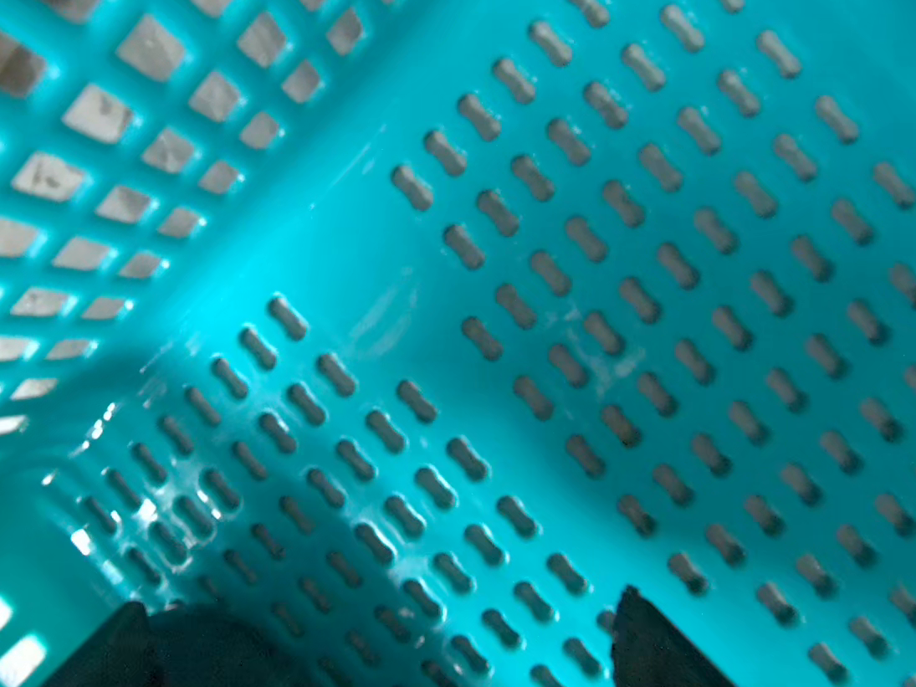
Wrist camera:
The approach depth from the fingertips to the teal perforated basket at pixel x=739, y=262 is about 41 mm.
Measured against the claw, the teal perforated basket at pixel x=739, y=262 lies right.
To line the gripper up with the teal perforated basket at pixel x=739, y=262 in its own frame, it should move 72 mm to the right and 46 mm up.
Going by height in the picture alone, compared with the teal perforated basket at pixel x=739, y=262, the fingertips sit lower.
